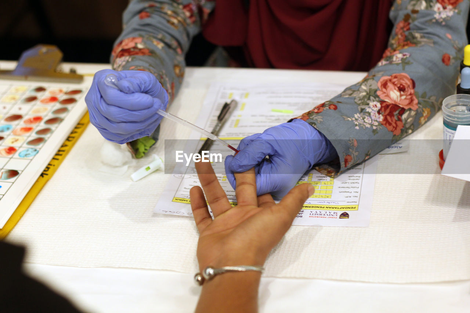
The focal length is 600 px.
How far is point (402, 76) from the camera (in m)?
0.630
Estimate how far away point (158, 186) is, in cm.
61.4
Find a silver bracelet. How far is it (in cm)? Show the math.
Position in the image: (221, 270)
Endpoints: (194, 277), (262, 266)
Apparent size = √((262 - 194)² + (277 - 266)²) = 69 px
Actual size ≈ 5.7 cm
Depth = focal length × actual size / apparent size = 600 × 5.7 / 69 = 49.6 cm
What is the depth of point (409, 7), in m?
0.673
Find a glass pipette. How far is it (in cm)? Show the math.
Position in the image: (165, 114)
Endpoints: (104, 78), (238, 152)
Apparent size = √((238 - 104)² + (152 - 78)²) = 153 px
Actual size ≈ 14.9 cm
Depth = focal length × actual size / apparent size = 600 × 14.9 / 153 = 58.4 cm
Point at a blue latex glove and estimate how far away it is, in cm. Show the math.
Position in the image: (281, 155)
Endpoints: (226, 174), (328, 141)
Apparent size = √((328 - 226)² + (174 - 141)²) = 107 px
Actual size ≈ 10.3 cm
Depth = focal length × actual size / apparent size = 600 × 10.3 / 107 = 57.8 cm
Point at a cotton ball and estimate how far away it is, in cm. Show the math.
Position in the image: (114, 154)
Endpoints: (101, 149), (130, 160)
Apparent size = √((130 - 101)² + (160 - 149)²) = 31 px
Actual size ≈ 3.3 cm
Depth = focal length × actual size / apparent size = 600 × 3.3 / 31 = 63.9 cm
